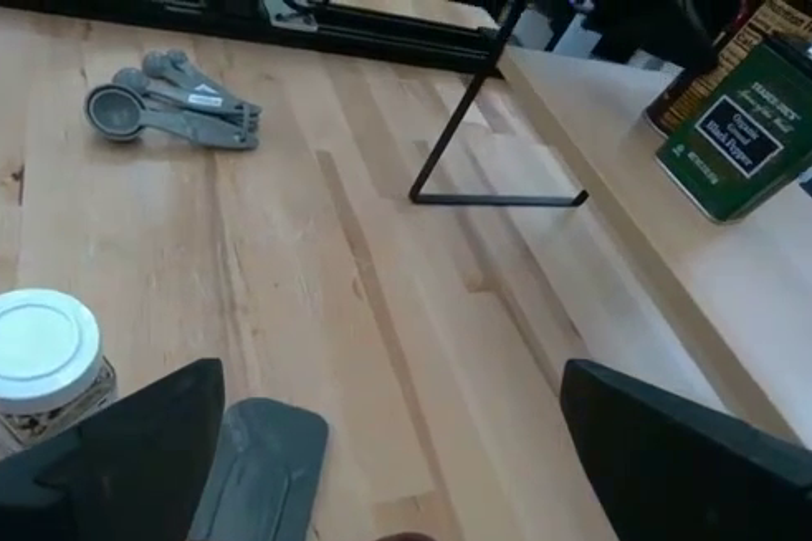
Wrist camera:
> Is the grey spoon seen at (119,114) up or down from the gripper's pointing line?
up
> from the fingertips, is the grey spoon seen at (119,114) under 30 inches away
yep
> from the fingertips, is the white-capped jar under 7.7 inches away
yep
